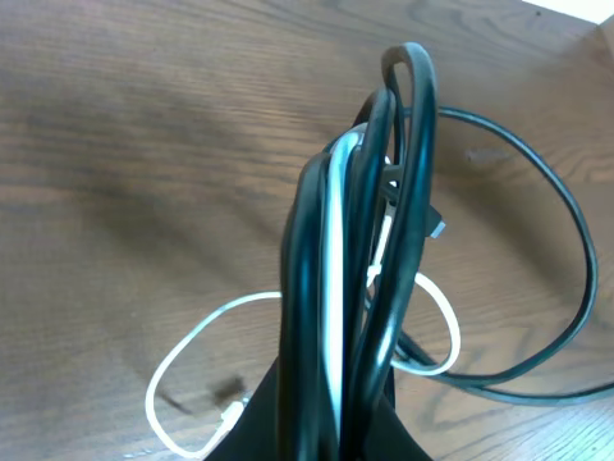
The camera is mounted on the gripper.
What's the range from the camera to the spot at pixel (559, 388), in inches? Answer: About 18.2 in.
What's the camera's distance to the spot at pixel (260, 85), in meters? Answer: About 0.413 m from the camera.
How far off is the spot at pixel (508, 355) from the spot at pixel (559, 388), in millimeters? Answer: Around 85 mm, point to point.
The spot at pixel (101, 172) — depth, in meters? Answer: Close to 0.322 m.
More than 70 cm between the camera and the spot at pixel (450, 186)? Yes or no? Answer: No
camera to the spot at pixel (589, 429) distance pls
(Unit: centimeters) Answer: Estimated at 46.5 cm.
